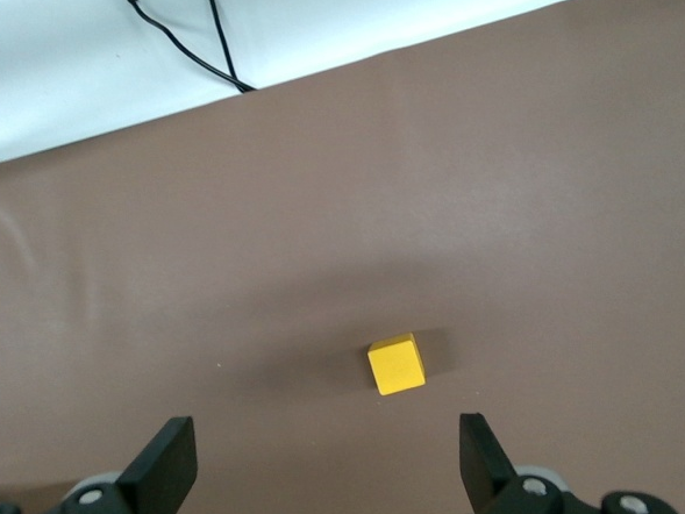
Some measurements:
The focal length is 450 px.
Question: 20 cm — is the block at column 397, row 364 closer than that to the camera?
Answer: no

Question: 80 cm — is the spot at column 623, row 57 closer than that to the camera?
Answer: yes

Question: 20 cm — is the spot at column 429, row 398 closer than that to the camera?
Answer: no

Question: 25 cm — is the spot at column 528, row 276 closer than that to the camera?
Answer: no

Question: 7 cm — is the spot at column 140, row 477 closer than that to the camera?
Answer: no

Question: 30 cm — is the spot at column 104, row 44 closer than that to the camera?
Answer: no

